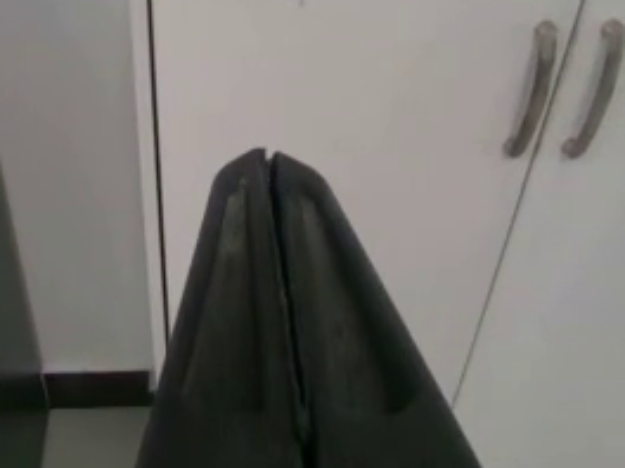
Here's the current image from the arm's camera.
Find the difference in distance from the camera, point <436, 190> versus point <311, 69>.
It's 7.6 centimetres deeper.
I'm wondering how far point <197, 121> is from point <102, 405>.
Roughly 69.4 centimetres.
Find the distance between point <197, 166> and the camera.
Maybe 48.3 centimetres.
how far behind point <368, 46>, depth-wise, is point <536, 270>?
Around 14.5 centimetres, I think.
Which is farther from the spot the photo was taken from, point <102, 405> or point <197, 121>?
Point <102, 405> sits farther back.
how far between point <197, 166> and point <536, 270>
approx 26.1 centimetres
